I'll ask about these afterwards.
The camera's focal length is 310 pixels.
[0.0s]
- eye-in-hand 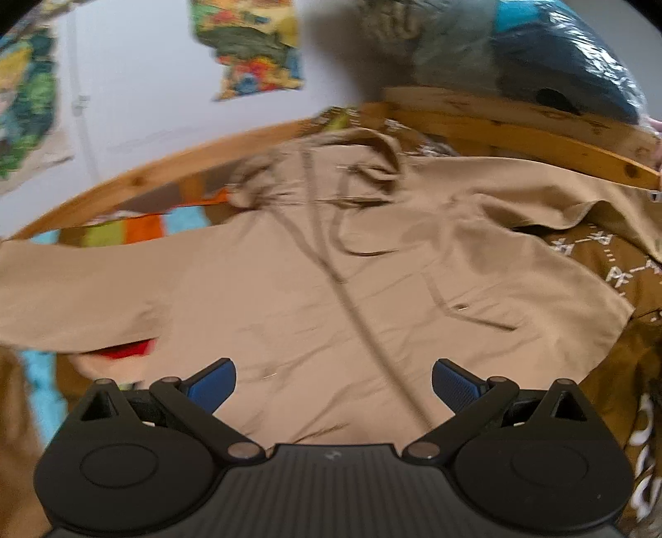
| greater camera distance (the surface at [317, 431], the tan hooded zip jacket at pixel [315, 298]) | tan hooded zip jacket at pixel [315, 298] |
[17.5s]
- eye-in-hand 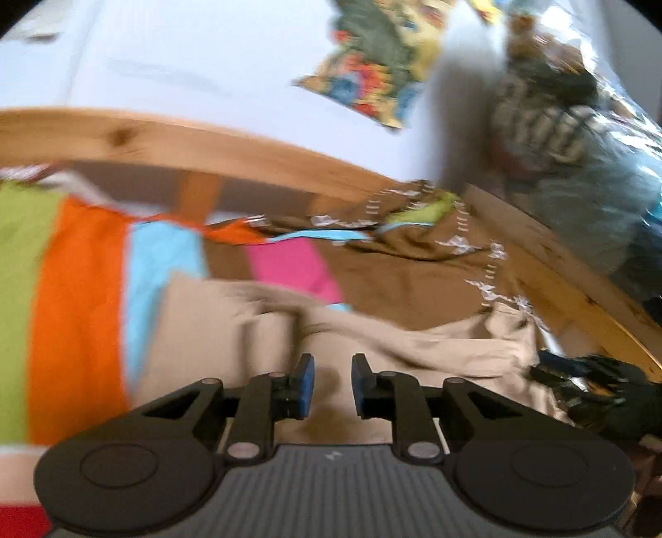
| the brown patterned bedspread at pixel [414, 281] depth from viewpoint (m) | 0.42 |
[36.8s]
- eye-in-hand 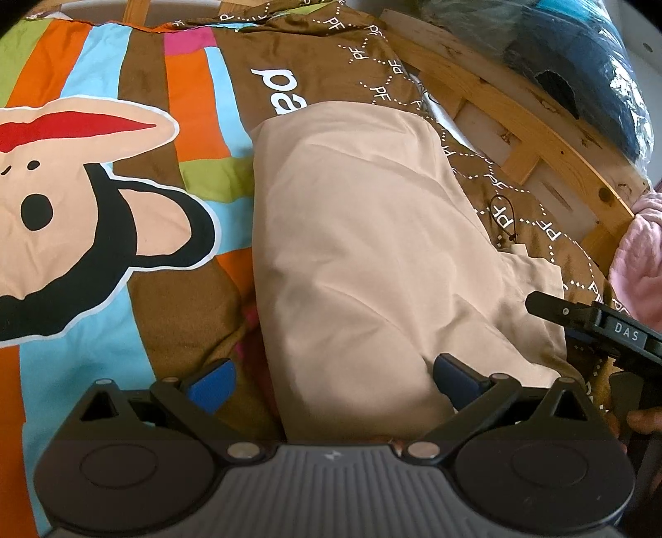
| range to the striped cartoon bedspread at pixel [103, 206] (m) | 0.18 |
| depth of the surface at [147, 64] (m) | 0.29 |
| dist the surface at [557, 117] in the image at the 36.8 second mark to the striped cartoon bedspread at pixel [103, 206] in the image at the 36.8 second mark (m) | 0.65 |
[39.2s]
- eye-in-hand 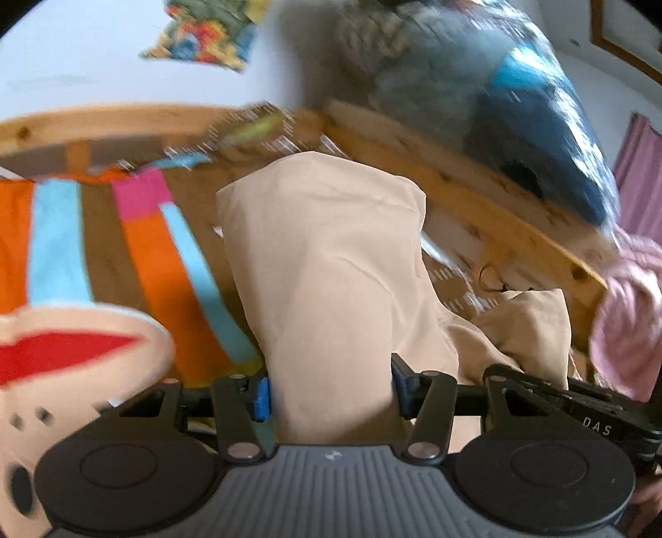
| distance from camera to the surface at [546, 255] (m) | 0.45 |
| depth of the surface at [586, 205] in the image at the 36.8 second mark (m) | 0.38 |
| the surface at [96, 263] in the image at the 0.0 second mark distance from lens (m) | 0.41 |
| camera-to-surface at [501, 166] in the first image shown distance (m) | 0.44 |
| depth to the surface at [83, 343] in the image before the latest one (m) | 0.13 |
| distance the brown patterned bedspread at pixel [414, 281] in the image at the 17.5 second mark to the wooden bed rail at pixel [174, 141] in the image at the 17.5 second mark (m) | 0.36 |
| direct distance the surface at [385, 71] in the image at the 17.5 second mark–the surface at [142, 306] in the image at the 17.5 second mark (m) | 0.51 |
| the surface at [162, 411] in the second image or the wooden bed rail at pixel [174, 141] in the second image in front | surface at [162, 411] in the second image |
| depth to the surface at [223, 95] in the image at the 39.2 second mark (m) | 0.55 |
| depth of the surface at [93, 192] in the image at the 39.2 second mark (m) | 0.36 |
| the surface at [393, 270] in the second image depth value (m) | 0.43 |
